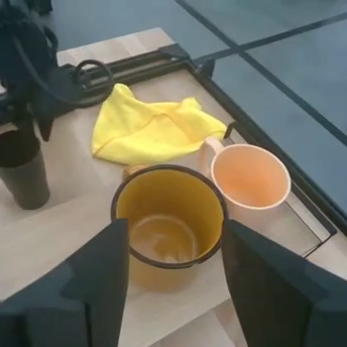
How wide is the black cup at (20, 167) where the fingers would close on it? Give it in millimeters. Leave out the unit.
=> 73
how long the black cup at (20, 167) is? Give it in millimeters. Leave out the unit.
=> 141
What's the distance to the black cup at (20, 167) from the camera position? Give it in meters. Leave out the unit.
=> 0.475
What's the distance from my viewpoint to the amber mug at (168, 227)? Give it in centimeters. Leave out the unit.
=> 40.3
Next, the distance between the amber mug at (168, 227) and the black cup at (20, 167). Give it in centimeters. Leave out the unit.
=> 23.5
